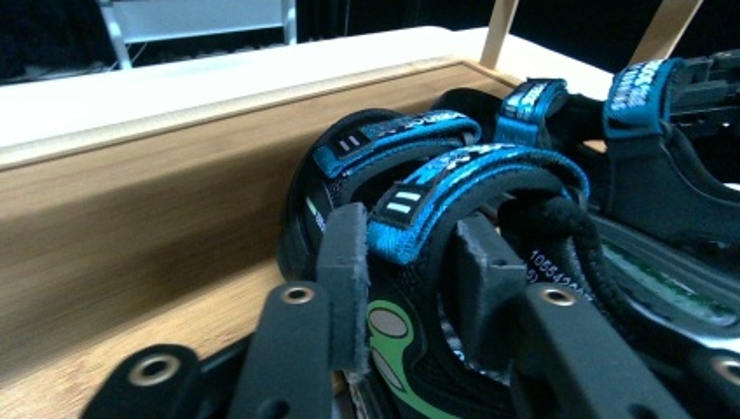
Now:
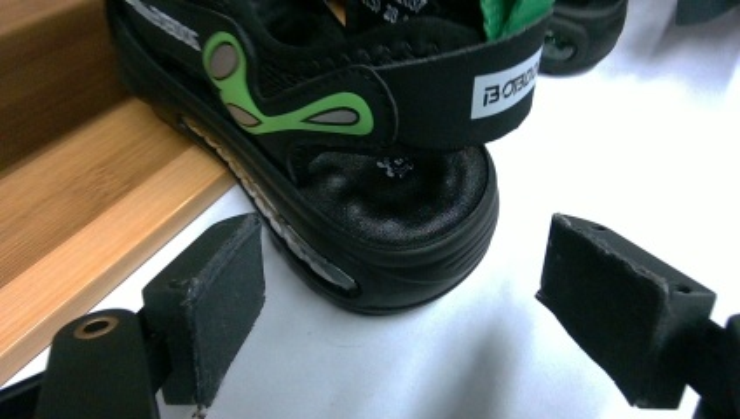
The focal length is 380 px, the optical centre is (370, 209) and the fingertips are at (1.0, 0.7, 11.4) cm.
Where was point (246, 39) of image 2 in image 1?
[423, 333]
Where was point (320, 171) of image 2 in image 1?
out of view
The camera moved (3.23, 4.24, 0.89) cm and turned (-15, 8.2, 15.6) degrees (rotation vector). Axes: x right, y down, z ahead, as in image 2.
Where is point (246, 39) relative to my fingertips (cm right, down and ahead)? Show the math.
Same point in image 1: (423, 333)
Lens distortion: small
Corrected for the turn = (423, 333) rotated by (15, -8.2, -15.6) degrees = (384, 219)
Disparity in y = 219 - 39 = 180 px
Pixels from centre = 219 - 209 = 10 px
Depth = (focal length × move down - pixels from centre × move ahead) / disparity = (380 × 4.24 - 10 × 0.89) / 180 = (1611.2 - 8.9) / 180 = 1602.3 / 180 = 8.9 cm
Right of the camera = (x - centre x) × depth / focal length = (246 - 370) × 8.9 / 380 = -2.9 cm
Down from the camera = (y - centre y) × depth / focal length = (39 - 209) × 8.9 / 380 = -4.0 cm
From the fingertips = (right, down, depth) - fingertips = (-2.9, -4.0, 8.9) - (1.0, 0.7, 11.4) = (-3.9, -4.7, -2.5) cm
Between the fingers? no
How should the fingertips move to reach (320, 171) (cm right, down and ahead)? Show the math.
Same point in image 1: out of view, so can't triangulate
Depth ≈ 11.4 cm
Right of the camera = (x - centre x) × depth / focal length = (320 - 370) × 11.4 / 380 = -1.5 cm
Down from the camera = (y - centre y) × depth / focal length = (171 - 209) × 11.4 / 380 = -1.1 cm
From the fingertips = (right, down, depth) - fingertips = (-1.5, -1.1, 11.4) - (1.0, 0.7, 11.4) = (-2.5, -1.8, 0.0) cm
Between the fingers? maybe
